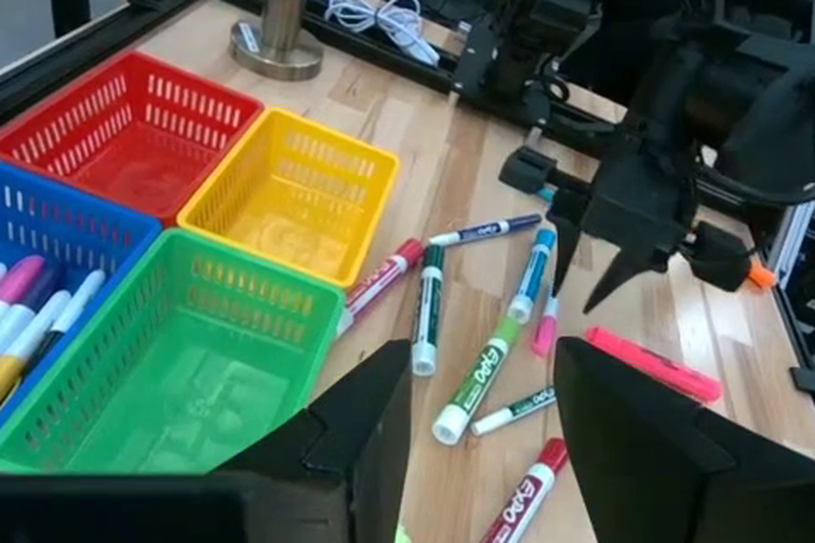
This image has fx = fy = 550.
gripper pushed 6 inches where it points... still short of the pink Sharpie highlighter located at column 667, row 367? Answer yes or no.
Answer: Yes
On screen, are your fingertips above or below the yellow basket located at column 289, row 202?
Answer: Below
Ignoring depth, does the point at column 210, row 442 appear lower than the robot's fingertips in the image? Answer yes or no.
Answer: Yes
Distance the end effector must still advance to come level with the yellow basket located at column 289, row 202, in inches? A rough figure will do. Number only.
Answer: 14
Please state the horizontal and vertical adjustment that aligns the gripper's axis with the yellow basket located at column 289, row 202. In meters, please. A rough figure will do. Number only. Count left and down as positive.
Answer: (0.13, 0.05)
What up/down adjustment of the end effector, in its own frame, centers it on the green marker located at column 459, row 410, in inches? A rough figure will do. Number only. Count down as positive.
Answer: 6
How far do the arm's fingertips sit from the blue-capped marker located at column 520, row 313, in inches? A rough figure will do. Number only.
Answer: 13
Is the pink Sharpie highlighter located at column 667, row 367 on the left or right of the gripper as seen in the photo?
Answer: right
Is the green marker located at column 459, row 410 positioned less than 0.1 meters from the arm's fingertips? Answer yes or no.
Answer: No
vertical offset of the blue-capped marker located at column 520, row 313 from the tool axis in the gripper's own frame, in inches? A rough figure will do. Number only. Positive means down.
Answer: 5
